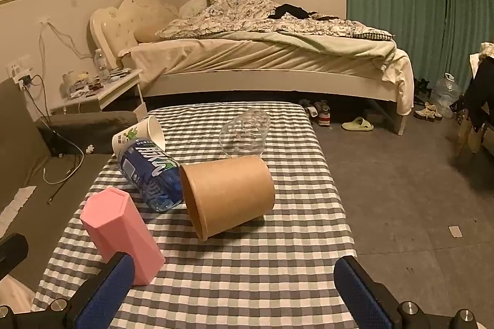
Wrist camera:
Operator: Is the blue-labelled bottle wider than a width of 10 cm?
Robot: no
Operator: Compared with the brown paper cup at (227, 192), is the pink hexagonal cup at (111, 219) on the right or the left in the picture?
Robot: left
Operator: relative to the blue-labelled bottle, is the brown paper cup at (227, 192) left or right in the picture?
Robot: right
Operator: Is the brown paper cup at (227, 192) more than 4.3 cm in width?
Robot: yes
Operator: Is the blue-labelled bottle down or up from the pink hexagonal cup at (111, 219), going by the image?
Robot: up
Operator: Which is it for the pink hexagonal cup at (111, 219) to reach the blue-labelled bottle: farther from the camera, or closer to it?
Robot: farther
